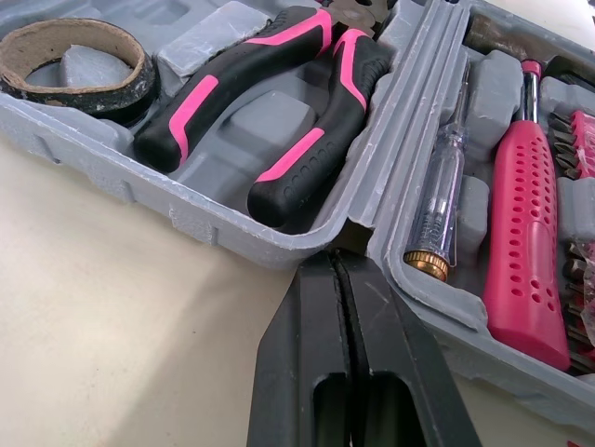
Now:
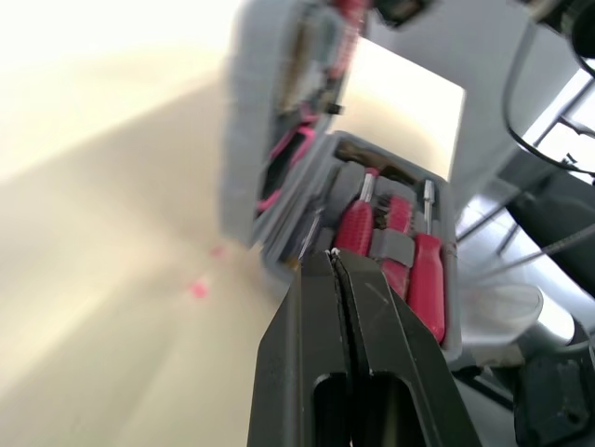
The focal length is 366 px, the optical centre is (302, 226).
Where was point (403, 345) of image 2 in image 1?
on the gripper
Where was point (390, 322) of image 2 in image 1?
on the gripper
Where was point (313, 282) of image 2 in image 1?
on the gripper
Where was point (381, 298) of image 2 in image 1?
on the gripper
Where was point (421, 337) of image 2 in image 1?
on the gripper
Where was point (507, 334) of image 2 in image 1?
out of view
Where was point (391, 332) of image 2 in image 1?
on the gripper
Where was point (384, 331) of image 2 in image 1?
on the gripper
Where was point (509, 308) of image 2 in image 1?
out of view
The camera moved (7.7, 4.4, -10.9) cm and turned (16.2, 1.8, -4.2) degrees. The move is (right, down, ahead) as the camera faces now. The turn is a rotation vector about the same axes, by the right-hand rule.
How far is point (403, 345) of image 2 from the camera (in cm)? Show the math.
Same point in image 1: it moves with the camera, so can't triangulate
Depth by eye ≈ 6.1 cm
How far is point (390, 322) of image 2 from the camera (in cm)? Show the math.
Same point in image 1: it moves with the camera, so can't triangulate
Depth by eye ≈ 6.4 cm
